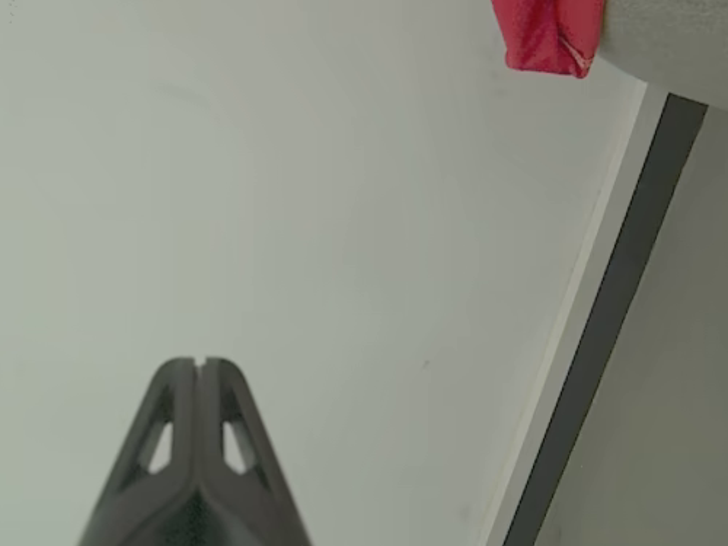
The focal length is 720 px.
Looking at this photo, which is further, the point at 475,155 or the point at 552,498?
the point at 552,498

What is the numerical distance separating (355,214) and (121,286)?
0.233 meters

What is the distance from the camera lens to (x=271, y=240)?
678 millimetres

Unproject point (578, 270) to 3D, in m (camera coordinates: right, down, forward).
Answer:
(0.209, -0.001, 0.775)

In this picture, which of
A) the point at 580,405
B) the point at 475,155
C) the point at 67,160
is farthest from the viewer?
the point at 580,405

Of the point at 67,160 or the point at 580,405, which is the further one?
the point at 580,405

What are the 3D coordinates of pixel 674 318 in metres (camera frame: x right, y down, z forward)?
(0.292, 0.046, 0.755)

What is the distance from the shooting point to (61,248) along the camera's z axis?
62.4 cm

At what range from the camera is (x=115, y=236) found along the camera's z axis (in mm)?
635

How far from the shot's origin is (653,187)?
75.0 cm

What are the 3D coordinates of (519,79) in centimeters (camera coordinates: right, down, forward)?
(13.1, -16.9, 68.1)

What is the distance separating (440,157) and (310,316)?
193 mm

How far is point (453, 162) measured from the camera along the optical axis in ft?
2.285

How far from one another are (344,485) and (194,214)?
370 millimetres

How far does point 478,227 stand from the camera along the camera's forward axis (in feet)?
2.396

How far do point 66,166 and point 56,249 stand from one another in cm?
8.0

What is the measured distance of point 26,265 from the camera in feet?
2.040

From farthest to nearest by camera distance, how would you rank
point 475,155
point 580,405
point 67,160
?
1. point 580,405
2. point 475,155
3. point 67,160

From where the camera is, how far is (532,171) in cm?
72.1

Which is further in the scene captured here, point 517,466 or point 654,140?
point 517,466

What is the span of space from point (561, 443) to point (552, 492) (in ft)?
0.248

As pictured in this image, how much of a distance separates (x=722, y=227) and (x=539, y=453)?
12.10 inches

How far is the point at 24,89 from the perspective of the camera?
0.567m
